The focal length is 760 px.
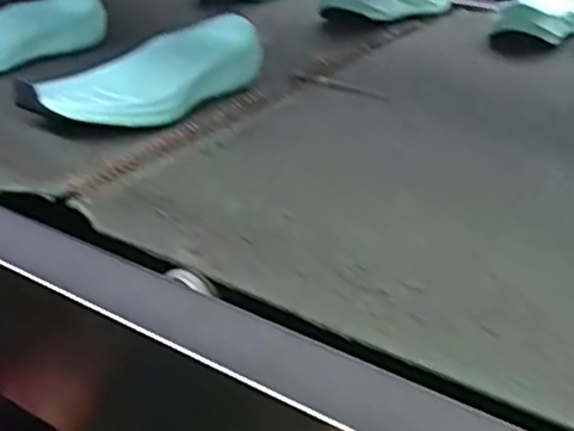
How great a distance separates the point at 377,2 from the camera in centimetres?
84.6

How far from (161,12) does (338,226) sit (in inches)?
29.34

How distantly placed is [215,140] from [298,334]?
0.747ft

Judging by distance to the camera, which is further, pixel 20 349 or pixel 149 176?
pixel 20 349

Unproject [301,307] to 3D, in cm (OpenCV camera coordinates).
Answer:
(0.7, 4.4, 36.4)

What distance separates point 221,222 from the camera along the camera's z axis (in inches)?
17.12

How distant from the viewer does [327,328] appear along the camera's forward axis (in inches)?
13.97

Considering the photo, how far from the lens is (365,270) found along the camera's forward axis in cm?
40.1

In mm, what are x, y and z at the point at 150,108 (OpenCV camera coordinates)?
(-100, -79, 558)

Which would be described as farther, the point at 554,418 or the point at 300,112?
the point at 300,112

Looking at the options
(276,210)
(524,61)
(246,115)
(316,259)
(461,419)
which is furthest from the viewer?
(524,61)

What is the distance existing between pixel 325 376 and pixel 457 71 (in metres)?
0.484

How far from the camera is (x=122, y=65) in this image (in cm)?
60.2

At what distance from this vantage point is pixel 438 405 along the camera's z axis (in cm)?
30.2

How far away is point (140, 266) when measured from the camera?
40.4 cm

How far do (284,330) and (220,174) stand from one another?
0.554 ft

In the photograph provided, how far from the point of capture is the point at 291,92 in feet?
2.118

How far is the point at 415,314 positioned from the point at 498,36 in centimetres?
52.7

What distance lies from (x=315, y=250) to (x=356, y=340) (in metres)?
0.077

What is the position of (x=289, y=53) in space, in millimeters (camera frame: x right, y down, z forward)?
(2, -155, 730)

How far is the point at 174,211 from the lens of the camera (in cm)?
44.0

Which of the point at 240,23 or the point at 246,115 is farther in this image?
the point at 240,23

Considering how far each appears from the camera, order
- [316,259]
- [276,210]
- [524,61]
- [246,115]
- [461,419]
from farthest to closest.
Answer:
1. [524,61]
2. [246,115]
3. [276,210]
4. [316,259]
5. [461,419]
